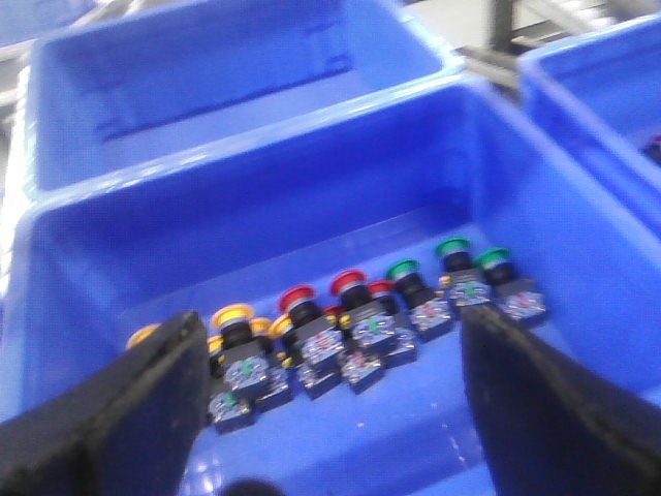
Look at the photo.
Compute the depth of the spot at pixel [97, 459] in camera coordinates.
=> approximately 2.7 in
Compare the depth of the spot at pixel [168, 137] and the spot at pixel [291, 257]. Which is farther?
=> the spot at pixel [168, 137]
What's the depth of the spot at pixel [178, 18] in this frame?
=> approximately 26.3 in
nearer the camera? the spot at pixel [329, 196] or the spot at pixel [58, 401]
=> the spot at pixel [58, 401]
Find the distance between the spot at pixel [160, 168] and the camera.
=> approximately 17.3 in
